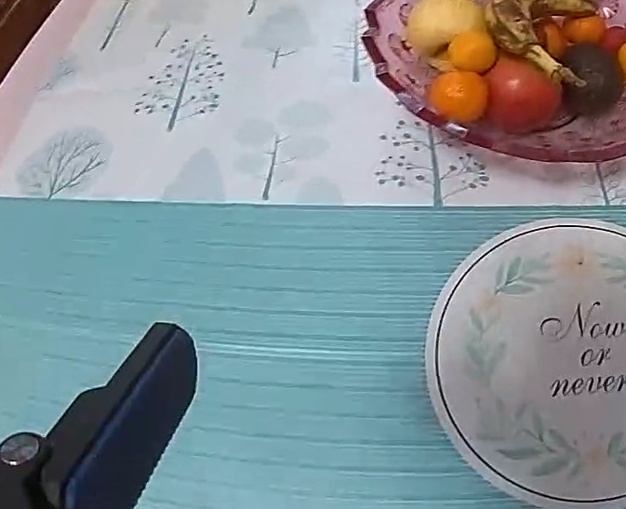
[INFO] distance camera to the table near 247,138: 18.4 inches
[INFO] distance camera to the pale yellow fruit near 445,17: 15.5 inches
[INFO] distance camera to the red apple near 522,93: 15.1 inches
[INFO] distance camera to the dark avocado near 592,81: 15.2 inches
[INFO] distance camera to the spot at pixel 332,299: 15.1 inches
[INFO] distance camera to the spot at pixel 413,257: 15.3 inches
